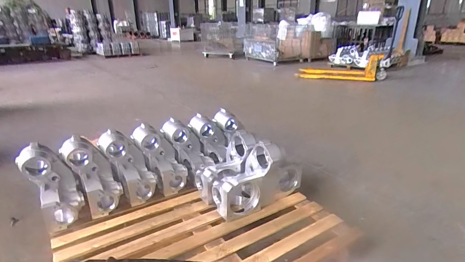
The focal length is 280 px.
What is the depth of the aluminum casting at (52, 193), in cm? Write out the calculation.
Opposite edges: (31, 142), (72, 223)
Real span: about 39.6 cm
Span in pixels = sqrt((72 - 31)^2 + (223 - 142)^2) = 91 px
Depth = focal length * real span / span in pixels = 280 * 39.6 / 91 = 121.8 cm
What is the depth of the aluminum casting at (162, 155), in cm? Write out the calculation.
Opposite edges: (140, 125), (180, 190)
Real span: about 40.6 cm
Span in pixels = sqrt((180 - 140)^2 + (190 - 125)^2) = 76 px
Depth = focal length * real span / span in pixels = 280 * 40.6 / 76 = 149.6 cm
